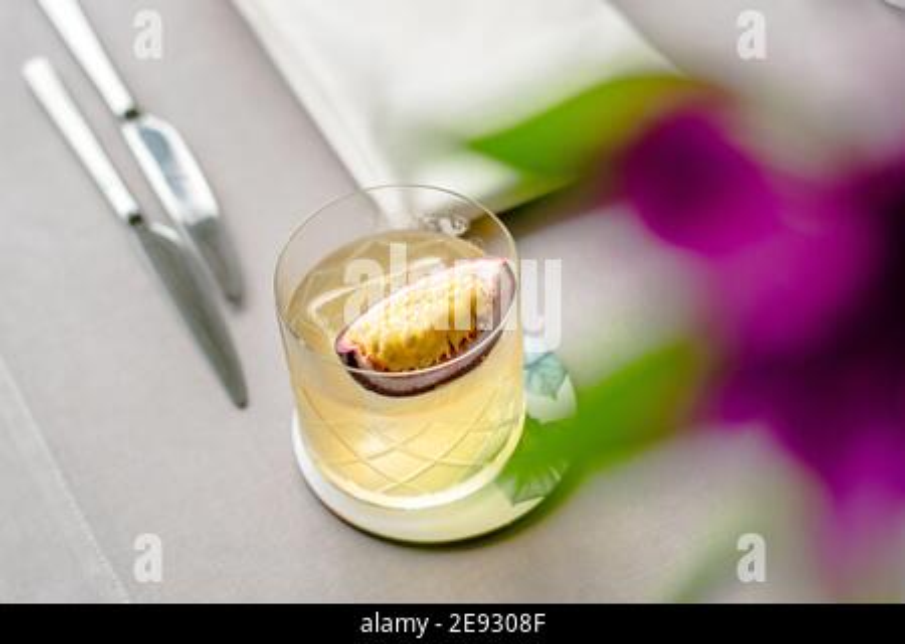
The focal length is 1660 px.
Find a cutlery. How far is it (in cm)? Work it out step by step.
Pixel: (143, 232)
Endpoints: (31, 63), (244, 405)
Size in pixels = sqrt((244 - 31)**2 + (405 - 63)**2) = 403 px
True size ~ 17.5 cm
Depth = focal length * true size / size in pixels = 1660 * 17.5 / 403 = 72.1 cm
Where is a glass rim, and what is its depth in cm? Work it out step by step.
Pixel: (403, 186)
Endpoints: (274, 270), (519, 284)
Size in pixels = sqrt((519 - 274)**2 + (284 - 270)**2) = 245 px
True size ~ 8.3 cm
Depth = focal length * true size / size in pixels = 1660 * 8.3 / 245 = 56.2 cm
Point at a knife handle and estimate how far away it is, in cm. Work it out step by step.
Pixel: (79, 135)
Endpoints: (29, 61), (133, 218)
Size in pixels = sqrt((133 - 29)**2 + (218 - 61)**2) = 188 px
True size ~ 8.8 cm
Depth = focal length * true size / size in pixels = 1660 * 8.8 / 188 = 77.7 cm
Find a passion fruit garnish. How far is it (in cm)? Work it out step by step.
Pixel: (429, 329)
Endpoints: (352, 373), (513, 280)
Size in pixels = sqrt((513 - 352)**2 + (373 - 280)**2) = 186 px
True size ~ 5.9 cm
Depth = focal length * true size / size in pixels = 1660 * 5.9 / 186 = 52.7 cm
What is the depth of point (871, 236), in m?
0.334
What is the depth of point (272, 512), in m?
0.650
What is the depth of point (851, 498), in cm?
33.0
